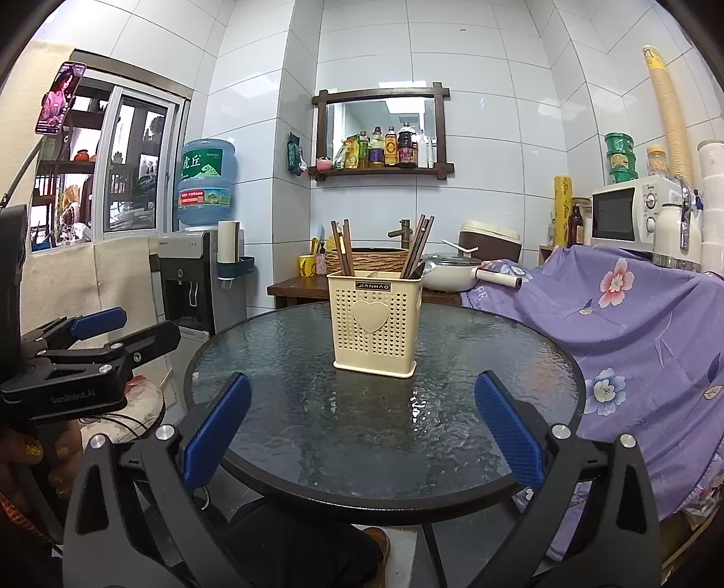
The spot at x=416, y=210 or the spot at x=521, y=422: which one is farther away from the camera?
spot at x=416, y=210
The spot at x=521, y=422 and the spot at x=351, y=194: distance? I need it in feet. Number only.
5.0
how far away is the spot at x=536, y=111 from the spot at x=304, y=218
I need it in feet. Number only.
4.9
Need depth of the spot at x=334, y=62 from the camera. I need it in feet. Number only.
4.3
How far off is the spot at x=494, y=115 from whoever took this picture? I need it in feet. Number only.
3.9
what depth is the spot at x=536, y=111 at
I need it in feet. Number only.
3.6
